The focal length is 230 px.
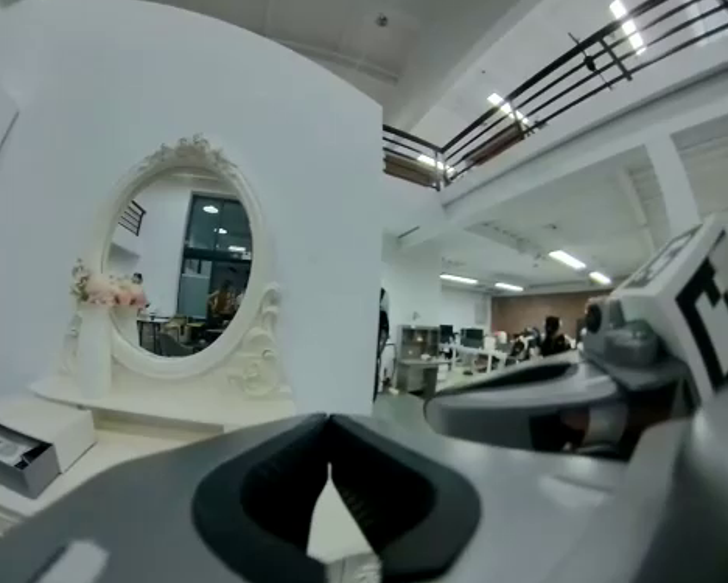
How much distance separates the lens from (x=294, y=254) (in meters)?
0.661

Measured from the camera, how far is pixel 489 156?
2.626 metres

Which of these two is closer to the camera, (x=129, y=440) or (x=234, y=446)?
(x=234, y=446)

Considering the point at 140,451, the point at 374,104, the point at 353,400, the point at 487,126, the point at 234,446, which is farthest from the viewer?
the point at 487,126

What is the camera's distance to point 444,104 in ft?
10.916

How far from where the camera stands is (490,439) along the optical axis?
9.8 centimetres

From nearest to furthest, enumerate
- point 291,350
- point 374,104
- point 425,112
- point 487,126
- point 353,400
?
1. point 291,350
2. point 353,400
3. point 374,104
4. point 487,126
5. point 425,112

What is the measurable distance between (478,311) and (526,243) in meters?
1.917

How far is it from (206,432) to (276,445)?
0.624 meters

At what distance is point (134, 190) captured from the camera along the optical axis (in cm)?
46.3

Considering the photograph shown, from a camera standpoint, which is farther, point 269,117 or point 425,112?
point 425,112

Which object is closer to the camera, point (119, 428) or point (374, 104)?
point (119, 428)

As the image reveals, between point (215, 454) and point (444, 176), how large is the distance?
11.601 feet

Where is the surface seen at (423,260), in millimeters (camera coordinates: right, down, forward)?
(1068, -551, 4184)

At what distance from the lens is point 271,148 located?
0.642 metres

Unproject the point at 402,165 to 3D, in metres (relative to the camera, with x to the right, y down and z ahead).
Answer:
(0.501, -1.543, 2.731)

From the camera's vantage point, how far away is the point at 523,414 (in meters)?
0.090

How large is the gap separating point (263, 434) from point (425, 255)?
435.4cm

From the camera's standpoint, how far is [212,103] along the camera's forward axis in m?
0.555

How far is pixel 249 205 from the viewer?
591 mm

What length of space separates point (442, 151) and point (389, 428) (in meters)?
3.596

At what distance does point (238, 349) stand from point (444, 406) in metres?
0.583

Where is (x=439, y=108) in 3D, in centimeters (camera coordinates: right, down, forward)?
(136.4, -305.7, 338.4)
